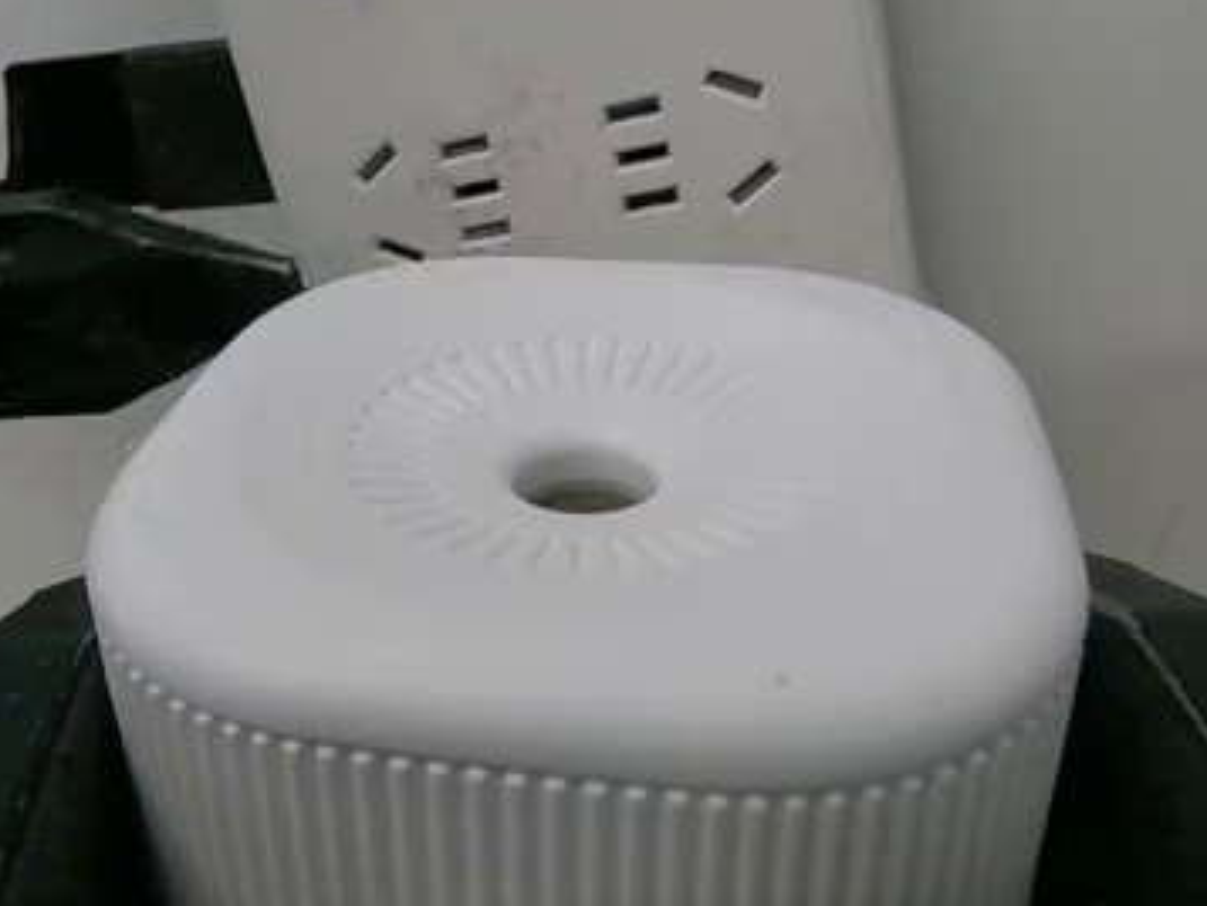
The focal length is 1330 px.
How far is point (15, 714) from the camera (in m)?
0.07
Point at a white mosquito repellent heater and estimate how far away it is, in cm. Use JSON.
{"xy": [586, 627], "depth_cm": 6.6}
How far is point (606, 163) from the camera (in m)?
0.17
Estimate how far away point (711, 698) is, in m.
0.06
